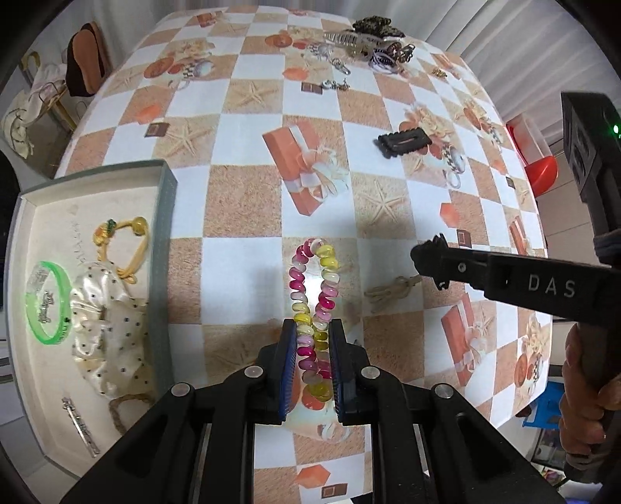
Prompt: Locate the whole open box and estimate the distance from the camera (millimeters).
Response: [165, 233], 154 mm

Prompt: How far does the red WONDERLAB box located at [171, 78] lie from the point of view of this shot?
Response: No red WONDERLAB box visible

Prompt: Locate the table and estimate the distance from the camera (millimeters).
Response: [241, 202], 185 mm

